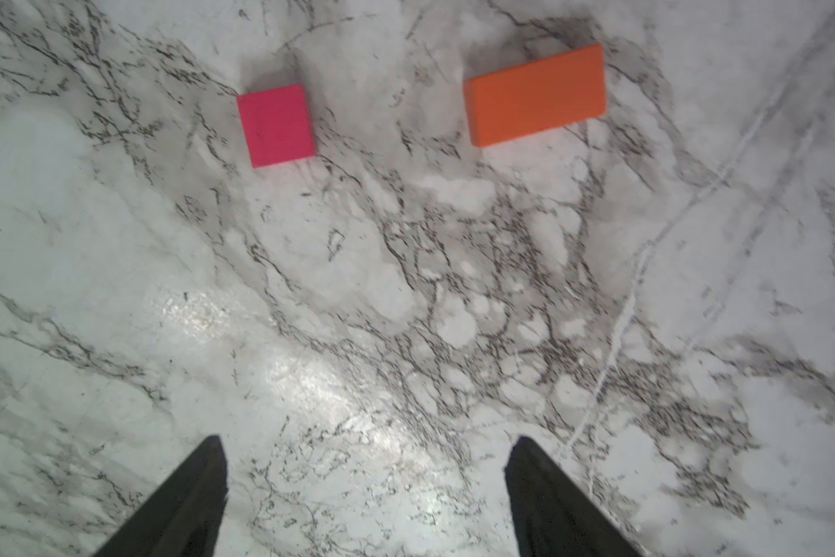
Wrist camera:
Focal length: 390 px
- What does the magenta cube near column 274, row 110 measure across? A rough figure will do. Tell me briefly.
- About 30 mm.
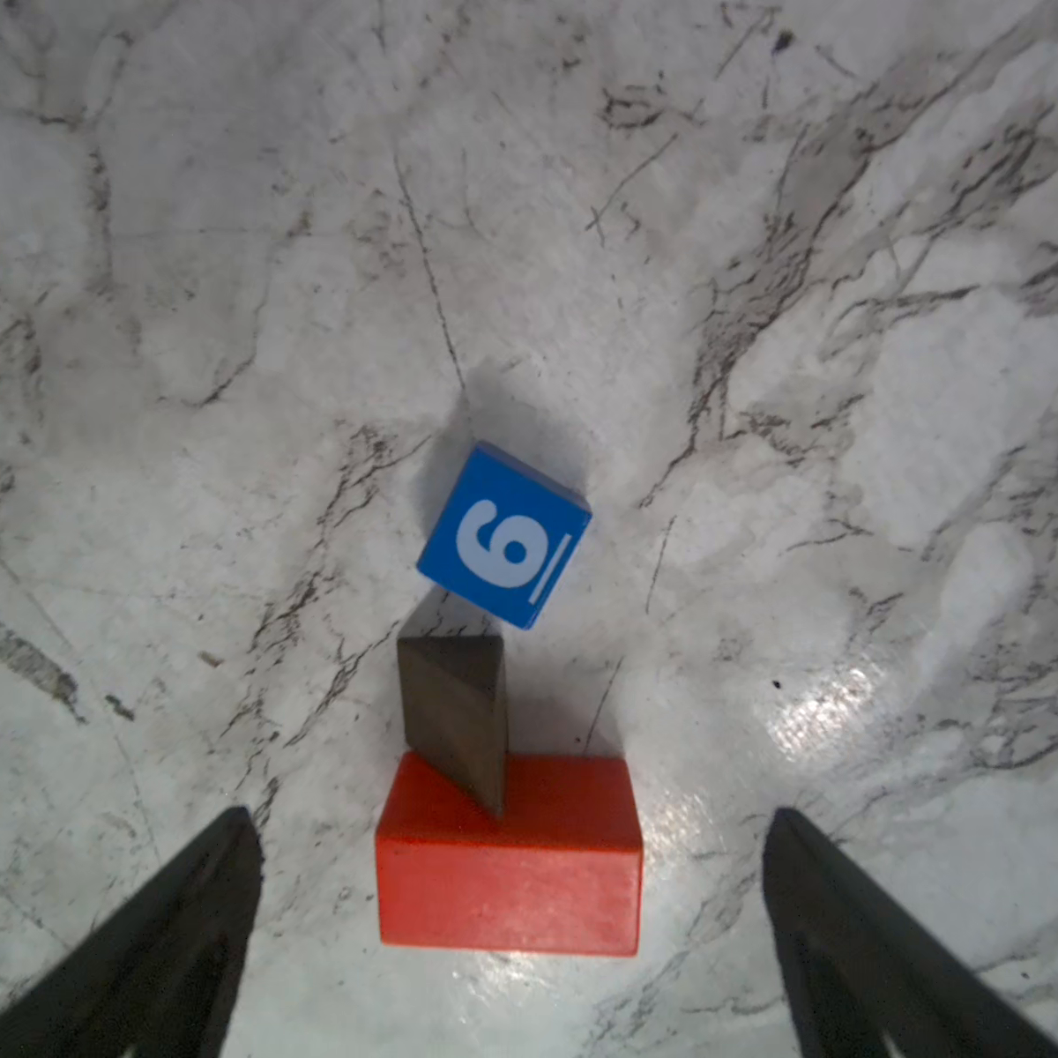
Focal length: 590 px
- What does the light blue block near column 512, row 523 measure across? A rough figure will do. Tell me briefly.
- About 29 mm.
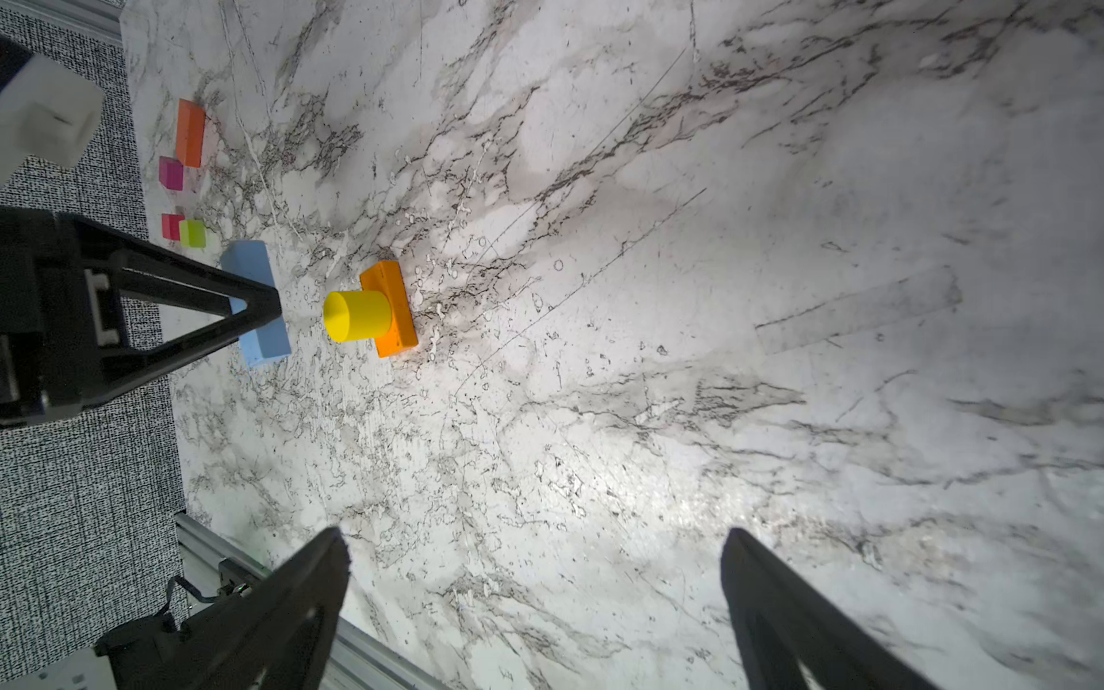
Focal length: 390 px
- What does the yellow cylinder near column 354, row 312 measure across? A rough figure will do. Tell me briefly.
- About 28 mm.
